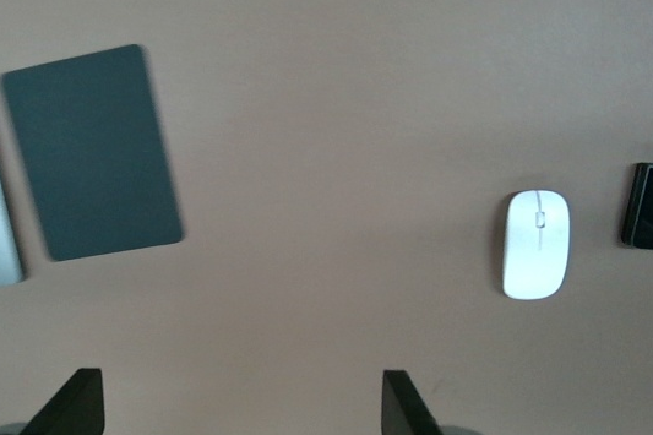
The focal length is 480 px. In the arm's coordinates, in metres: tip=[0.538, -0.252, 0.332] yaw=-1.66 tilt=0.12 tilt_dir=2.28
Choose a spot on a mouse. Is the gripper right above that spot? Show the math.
Mouse: at (539, 216)
Spot straight below the gripper: (289, 219)
Error right in the image ≈ 0.241 m
Error up in the image ≈ 0.007 m
Image right, in the arm's axes = (cos(yaw), sin(yaw)) = (cos(-1.66), sin(-1.66)) = (-0.089, -0.996)
Image up, in the arm's axes = (-sin(yaw), cos(yaw)) = (0.996, -0.089)
Move = error right * image right + error up * image up = 0.241 * (-0.089, -0.996) + 0.007 * (0.996, -0.089) = (-0.014, -0.241) m
New position = tip + move = (0.538, -0.252) + (-0.014, -0.241) = (0.524, -0.493) m
Distance to move = sqrt((-0.014)^2 + (-0.241)^2) = 0.241 m
Lined up (within 0.02 m)? 0.241 >= 0.02, so no
